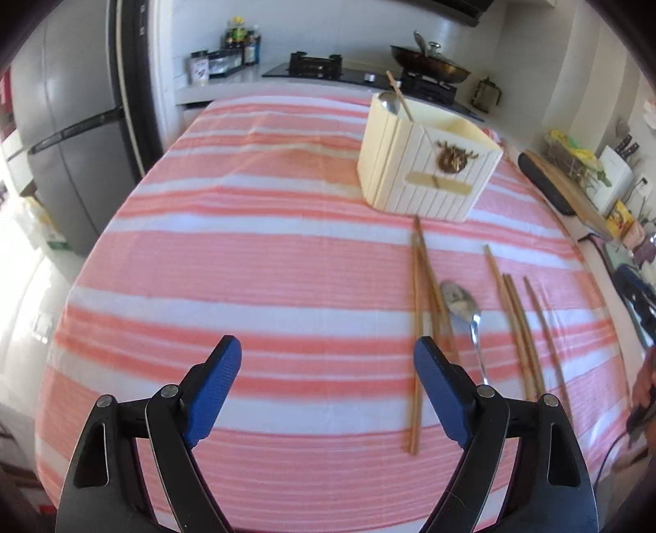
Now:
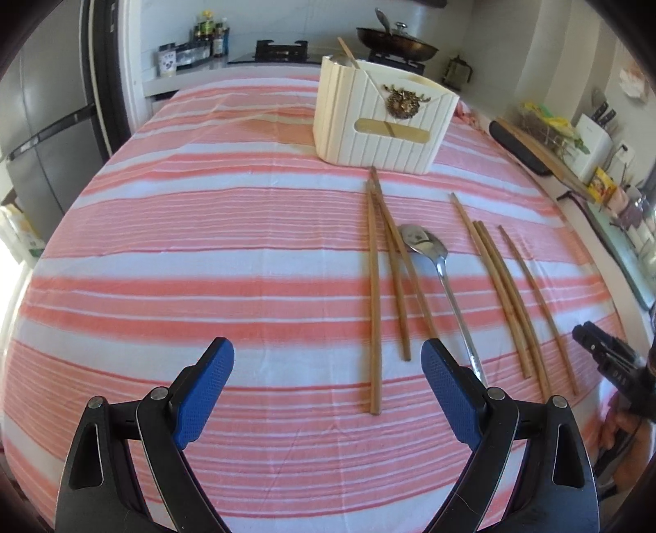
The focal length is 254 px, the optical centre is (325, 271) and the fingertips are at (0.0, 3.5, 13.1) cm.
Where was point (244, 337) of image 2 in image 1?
[309, 392]
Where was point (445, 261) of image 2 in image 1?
[477, 320]
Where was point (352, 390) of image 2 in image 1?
[397, 435]
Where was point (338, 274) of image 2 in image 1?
[389, 334]
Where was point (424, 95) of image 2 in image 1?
[473, 152]
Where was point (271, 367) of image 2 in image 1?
[334, 418]
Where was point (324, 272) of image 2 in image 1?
[378, 332]
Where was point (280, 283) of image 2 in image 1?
[339, 342]
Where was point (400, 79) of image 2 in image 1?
[452, 134]
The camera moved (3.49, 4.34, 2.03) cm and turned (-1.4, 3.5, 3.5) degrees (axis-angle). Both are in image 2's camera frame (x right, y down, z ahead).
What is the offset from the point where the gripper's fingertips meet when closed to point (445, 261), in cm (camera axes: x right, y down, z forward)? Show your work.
In image 1: (477, 320)
Lens distortion: too large to triangulate
Estimated depth ≈ 21.5 cm
Right of the camera ≈ 11.0 cm
Down from the camera ≈ -0.9 cm
From the fingertips = (right, down, depth) - fingertips = (11.0, -0.9, 21.5) - (0.0, 3.5, 13.1) = (11.0, -4.4, 8.4) cm
Between the fingers? no
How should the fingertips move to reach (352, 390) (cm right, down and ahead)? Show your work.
In image 1: (397, 435)
Lens distortion: too large to triangulate
Estimated depth ≈ 14.0 cm
Right of the camera ≈ 1.6 cm
Down from the camera ≈ 7.2 cm
From the fingertips = (right, down, depth) - fingertips = (1.6, 7.2, 14.0) - (0.0, 3.5, 13.1) = (1.6, 3.7, 0.9) cm
Between the fingers? no
